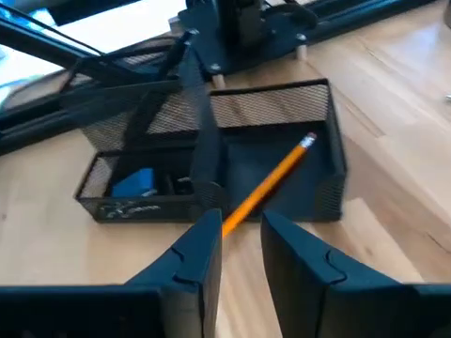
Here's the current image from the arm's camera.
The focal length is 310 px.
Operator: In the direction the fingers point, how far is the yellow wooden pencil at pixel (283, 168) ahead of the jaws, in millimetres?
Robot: The along-axis distance from the fingertips to the yellow wooden pencil at pixel (283, 168) works out to 144 mm.
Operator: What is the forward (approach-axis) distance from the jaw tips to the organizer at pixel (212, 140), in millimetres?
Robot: The along-axis distance from the fingertips to the organizer at pixel (212, 140) works out to 161 mm.
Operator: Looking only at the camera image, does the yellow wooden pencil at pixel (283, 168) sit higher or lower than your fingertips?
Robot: In the camera image, the yellow wooden pencil at pixel (283, 168) appears higher than the fingertips.
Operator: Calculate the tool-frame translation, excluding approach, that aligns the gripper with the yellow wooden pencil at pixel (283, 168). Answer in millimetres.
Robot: To line the gripper up with the yellow wooden pencil at pixel (283, 168) in its own frame, it should move 46 mm to the right and 33 mm down.
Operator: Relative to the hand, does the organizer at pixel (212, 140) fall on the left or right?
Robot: Horizontally, the organizer at pixel (212, 140) is offset from the gripper to the left.
